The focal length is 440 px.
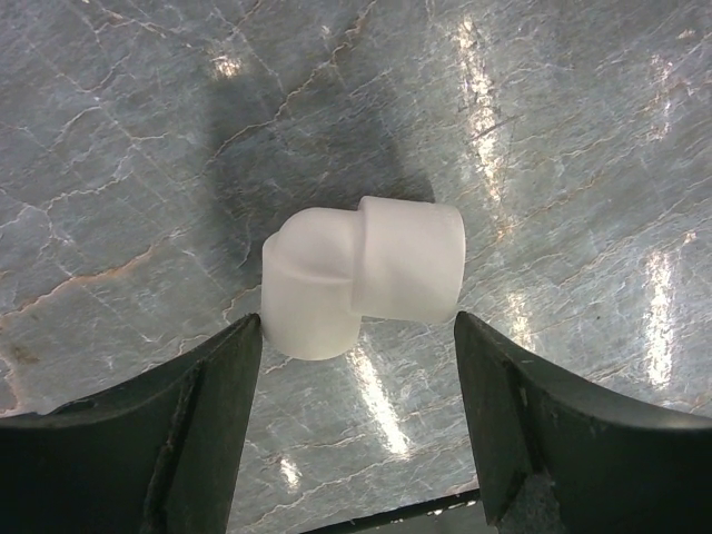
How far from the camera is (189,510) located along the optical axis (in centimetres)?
8.8

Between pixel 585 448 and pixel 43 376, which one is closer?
pixel 585 448

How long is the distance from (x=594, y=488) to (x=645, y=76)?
0.127 meters

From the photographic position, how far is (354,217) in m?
0.127

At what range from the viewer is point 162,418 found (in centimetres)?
7.6

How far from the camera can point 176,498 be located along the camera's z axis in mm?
82

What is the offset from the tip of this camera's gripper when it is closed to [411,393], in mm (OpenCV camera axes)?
(23, 37, 44)

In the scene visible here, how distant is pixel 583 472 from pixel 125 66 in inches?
5.67

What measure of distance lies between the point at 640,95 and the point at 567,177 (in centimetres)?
3.2

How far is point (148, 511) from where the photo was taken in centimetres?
7.2

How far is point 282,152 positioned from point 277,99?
0.63 inches

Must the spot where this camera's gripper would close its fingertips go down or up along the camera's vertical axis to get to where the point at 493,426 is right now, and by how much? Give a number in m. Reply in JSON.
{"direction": "down", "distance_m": 0.020}

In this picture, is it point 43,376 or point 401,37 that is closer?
point 401,37

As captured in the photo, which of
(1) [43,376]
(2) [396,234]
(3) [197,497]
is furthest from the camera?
(1) [43,376]

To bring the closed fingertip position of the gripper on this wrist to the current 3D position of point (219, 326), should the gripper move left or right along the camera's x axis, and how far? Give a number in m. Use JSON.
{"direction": "left", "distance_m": 0.053}

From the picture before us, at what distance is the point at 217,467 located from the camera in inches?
4.12

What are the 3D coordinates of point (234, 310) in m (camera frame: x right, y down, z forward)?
(-0.048, 0.016, 0.165)

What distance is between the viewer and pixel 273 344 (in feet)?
0.458

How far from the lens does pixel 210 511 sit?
3.96 inches

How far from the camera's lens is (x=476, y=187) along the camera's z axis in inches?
5.78

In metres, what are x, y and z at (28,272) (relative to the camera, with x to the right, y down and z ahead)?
(-0.117, 0.001, 0.151)

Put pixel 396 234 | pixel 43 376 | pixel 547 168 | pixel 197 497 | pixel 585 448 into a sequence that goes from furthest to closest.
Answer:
pixel 43 376
pixel 547 168
pixel 396 234
pixel 197 497
pixel 585 448

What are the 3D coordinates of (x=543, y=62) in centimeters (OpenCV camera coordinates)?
(5.4, -6.1, 12.9)

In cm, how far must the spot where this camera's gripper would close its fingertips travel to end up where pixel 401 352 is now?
4.0

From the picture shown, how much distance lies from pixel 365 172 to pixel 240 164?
1.56 inches

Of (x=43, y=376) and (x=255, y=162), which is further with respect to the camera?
(x=43, y=376)
